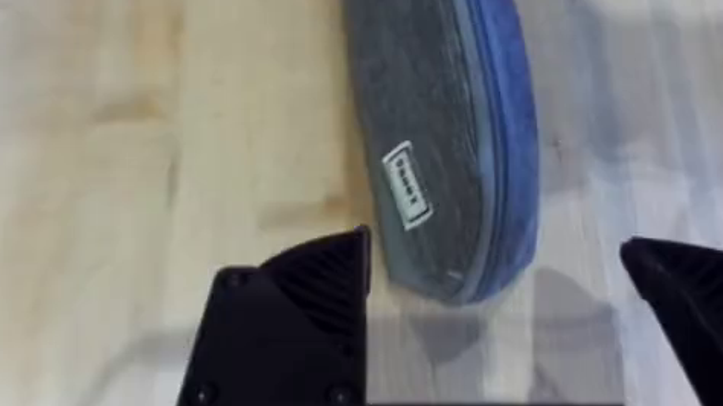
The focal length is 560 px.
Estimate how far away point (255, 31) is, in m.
0.323
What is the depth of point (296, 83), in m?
0.315
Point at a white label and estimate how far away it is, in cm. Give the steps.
Pixel: (414, 205)
Edge pixels: (395, 148), (420, 223)
Span in the image = sqrt((420 - 395)^2 + (223 - 148)^2) = 79 px
Real span: about 3.7 cm
Distance = focal length * real span / span in the image = 560 * 3.7 / 79 = 26.2 cm
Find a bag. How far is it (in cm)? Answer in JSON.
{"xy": [441, 75], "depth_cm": 22.2}
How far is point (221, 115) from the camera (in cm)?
30.6
